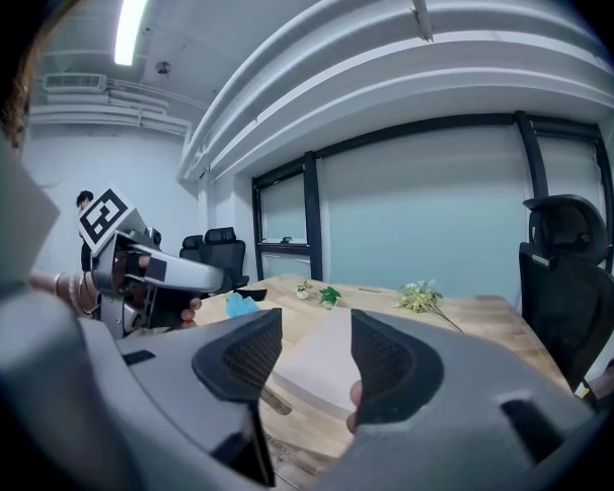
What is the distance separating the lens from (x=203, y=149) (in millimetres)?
1716

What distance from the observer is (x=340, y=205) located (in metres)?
1.216

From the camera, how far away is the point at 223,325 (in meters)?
0.081

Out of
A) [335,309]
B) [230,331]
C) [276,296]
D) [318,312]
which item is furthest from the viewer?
[276,296]

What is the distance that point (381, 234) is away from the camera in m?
1.042

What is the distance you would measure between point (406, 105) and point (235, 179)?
177.6cm

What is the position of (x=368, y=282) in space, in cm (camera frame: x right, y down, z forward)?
(48.4, 30.2, 115.0)

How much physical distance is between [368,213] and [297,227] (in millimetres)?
723

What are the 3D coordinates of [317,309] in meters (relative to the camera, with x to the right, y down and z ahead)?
(0.045, 0.279, 0.642)

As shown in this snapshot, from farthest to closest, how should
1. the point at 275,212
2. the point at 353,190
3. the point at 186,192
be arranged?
the point at 186,192 > the point at 275,212 > the point at 353,190

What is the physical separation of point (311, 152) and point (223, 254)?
1328 millimetres

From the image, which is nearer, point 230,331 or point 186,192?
point 230,331

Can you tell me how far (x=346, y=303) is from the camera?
668 millimetres

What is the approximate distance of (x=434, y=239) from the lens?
2.672 feet

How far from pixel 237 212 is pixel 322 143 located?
47.66 inches

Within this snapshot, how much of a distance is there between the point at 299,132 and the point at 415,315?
129.1cm

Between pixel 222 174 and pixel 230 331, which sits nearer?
pixel 230 331

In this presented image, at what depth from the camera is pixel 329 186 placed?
1255mm

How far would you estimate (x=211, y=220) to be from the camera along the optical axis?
2.038m

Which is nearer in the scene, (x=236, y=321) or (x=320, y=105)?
(x=236, y=321)

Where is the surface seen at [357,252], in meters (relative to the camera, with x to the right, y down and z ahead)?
(0.400, 0.059, 1.182)

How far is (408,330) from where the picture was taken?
0.069 meters

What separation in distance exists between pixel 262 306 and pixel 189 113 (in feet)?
9.796
